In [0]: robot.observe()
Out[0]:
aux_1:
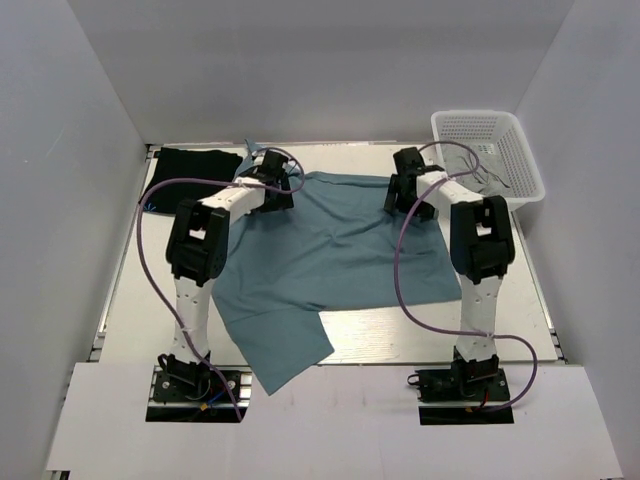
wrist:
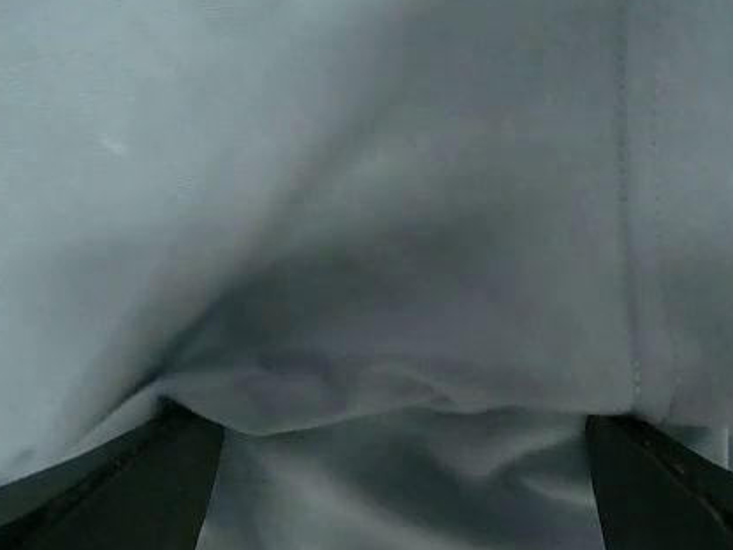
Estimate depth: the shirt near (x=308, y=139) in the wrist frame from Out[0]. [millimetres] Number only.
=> 122
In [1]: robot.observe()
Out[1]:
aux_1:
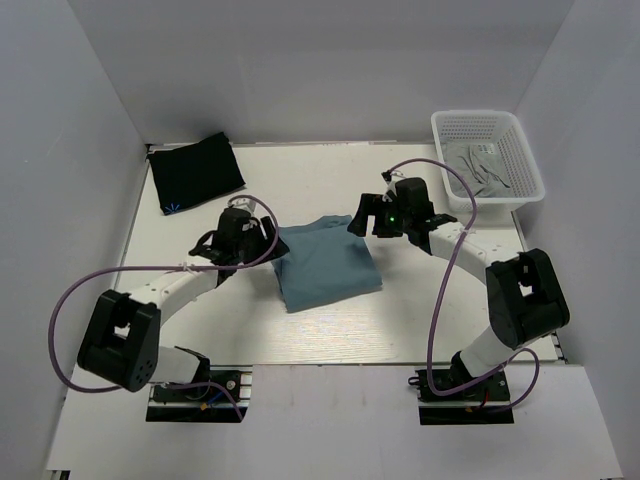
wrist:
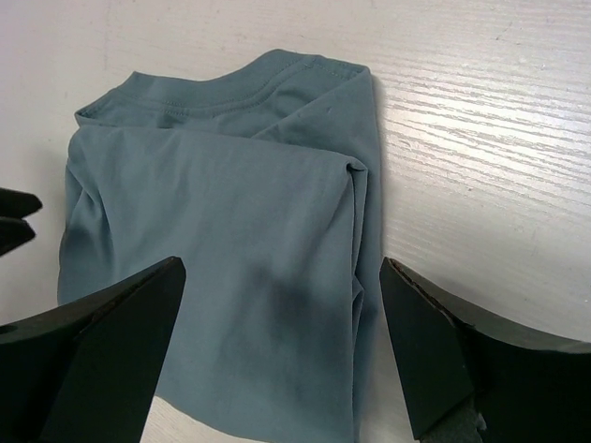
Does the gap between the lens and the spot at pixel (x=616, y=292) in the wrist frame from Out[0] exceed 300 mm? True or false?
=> False
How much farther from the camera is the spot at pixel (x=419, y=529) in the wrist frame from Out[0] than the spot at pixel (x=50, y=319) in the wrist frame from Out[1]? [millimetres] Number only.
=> 58
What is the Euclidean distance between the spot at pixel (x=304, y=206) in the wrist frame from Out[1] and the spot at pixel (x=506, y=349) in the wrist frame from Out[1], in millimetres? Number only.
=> 140
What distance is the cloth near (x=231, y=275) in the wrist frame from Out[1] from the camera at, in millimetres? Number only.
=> 217
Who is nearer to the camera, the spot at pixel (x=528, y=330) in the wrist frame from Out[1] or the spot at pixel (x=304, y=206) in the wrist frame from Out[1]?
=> spot at pixel (x=528, y=330) in the wrist frame from Out[1]
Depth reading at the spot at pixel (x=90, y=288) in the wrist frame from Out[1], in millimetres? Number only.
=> 296
